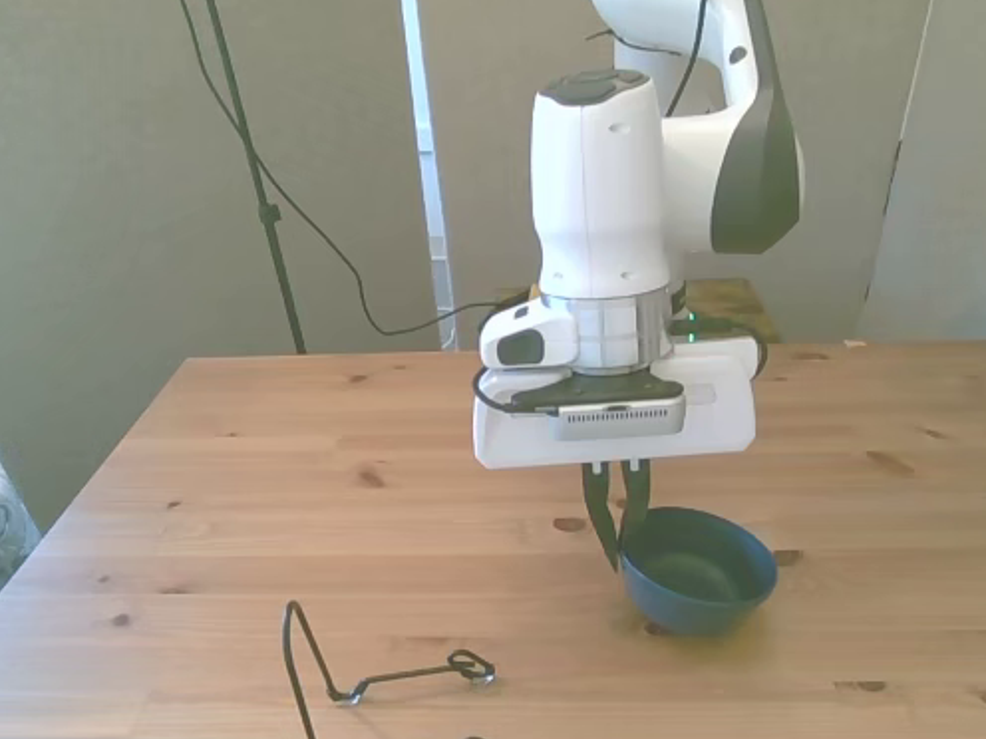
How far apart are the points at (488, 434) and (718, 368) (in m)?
0.163
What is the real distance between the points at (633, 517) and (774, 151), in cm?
26.8
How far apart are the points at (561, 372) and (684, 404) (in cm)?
8.8
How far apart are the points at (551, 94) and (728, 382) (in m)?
0.217
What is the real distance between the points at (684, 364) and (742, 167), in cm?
13.3
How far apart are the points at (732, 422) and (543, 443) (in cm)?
13.1
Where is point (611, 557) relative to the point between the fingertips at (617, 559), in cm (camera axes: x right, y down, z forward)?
-0.6, -0.4, -1.3
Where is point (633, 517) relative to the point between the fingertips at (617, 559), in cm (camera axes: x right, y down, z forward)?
0.9, -3.6, -2.6
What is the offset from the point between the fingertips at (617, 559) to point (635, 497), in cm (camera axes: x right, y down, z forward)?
1.0, -5.1, -3.2
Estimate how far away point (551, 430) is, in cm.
53.9
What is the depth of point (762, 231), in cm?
52.5
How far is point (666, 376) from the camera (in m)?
0.524
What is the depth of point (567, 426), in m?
0.538
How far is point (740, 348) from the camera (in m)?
0.530
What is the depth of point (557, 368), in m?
0.514
